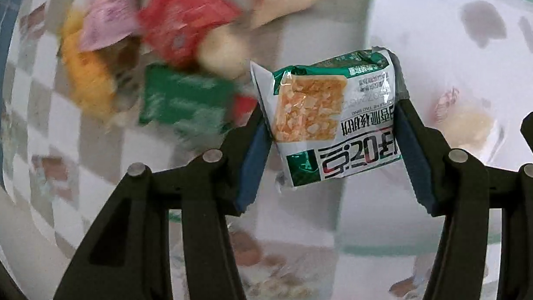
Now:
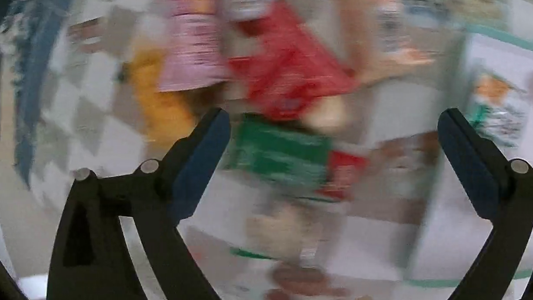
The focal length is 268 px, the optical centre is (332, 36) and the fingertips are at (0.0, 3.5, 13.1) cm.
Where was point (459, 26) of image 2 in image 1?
out of view
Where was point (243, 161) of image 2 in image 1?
[151, 112]
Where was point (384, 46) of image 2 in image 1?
out of view
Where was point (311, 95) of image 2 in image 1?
[193, 28]
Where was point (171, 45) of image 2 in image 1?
[89, 8]
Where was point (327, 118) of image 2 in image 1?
[220, 56]
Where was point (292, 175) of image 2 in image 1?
[195, 122]
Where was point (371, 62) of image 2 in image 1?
out of view
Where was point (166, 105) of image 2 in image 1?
[84, 64]
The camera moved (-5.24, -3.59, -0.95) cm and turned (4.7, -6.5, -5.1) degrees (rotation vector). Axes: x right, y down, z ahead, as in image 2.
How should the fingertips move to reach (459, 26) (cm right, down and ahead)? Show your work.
Same point in image 1: out of view, so can't triangulate
Estimated depth ≈ 24.1 cm
Right of the camera ≈ 12.4 cm
Down from the camera ≈ -1.0 cm
From the fingertips = (right, down, depth) − fingertips = (12.4, -1.0, 24.1) − (0.0, 3.5, 13.1) = (12.4, -4.5, 11.0) cm
Between the fingers? no
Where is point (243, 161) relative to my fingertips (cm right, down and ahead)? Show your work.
Same point in image 1: (151, 112)
Lens distortion: too large to triangulate
Estimated depth ≈ 17.7 cm
Right of the camera ≈ -6.7 cm
Down from the camera ≈ 9.3 cm
From the fingertips = (right, down, depth) − fingertips = (-6.7, 9.3, 17.7) − (0.0, 3.5, 13.1) = (-6.7, 5.8, 4.6) cm
Between the fingers? no
